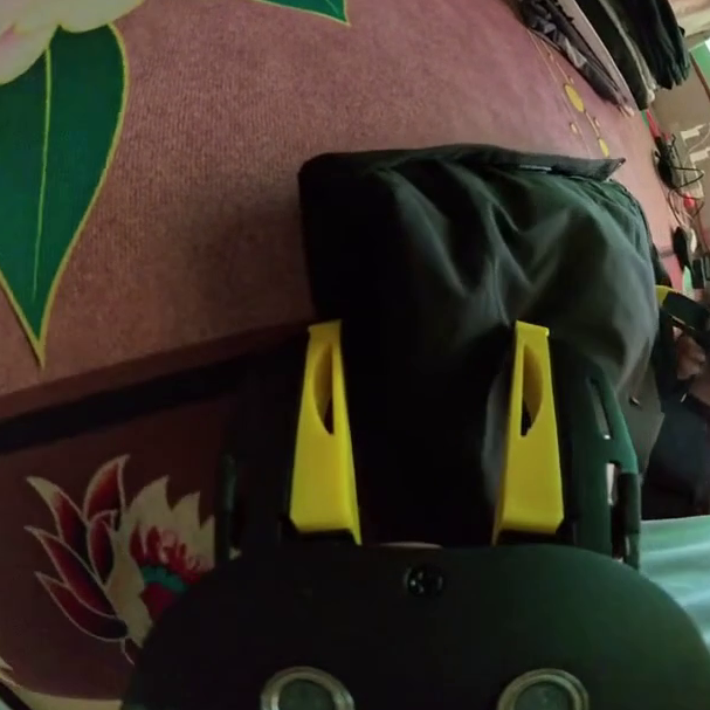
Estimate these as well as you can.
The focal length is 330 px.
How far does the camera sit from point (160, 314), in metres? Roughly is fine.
About 0.15 m.

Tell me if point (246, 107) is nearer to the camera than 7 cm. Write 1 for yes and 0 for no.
0

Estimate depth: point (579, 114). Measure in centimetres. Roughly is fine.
About 36 cm.

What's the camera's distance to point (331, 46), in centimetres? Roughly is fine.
About 19 cm.

